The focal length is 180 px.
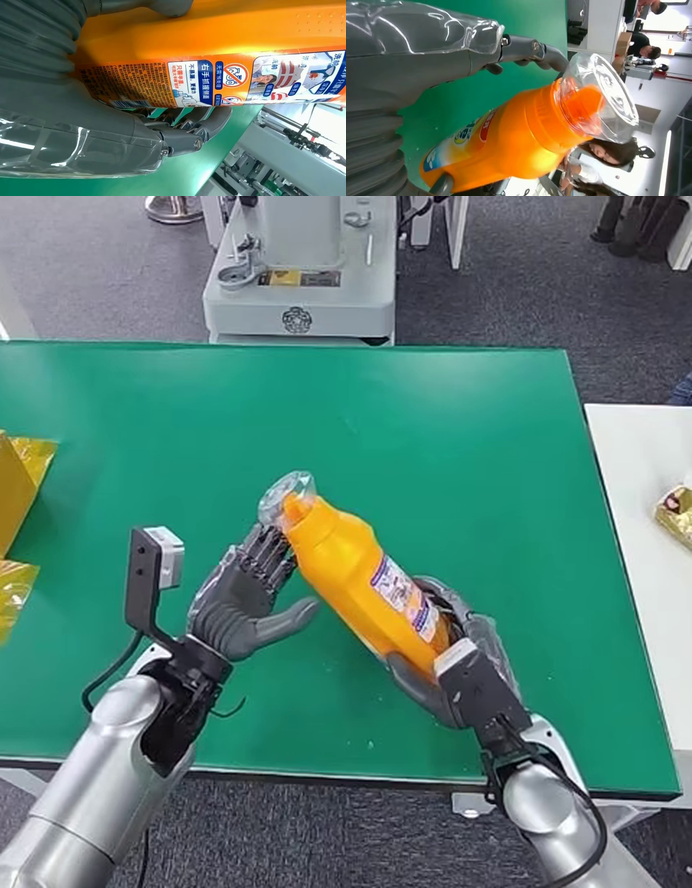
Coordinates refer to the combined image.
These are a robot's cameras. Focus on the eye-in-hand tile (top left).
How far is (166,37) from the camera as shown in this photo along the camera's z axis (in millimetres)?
111

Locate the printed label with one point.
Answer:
(252, 80)

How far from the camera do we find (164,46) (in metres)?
0.11
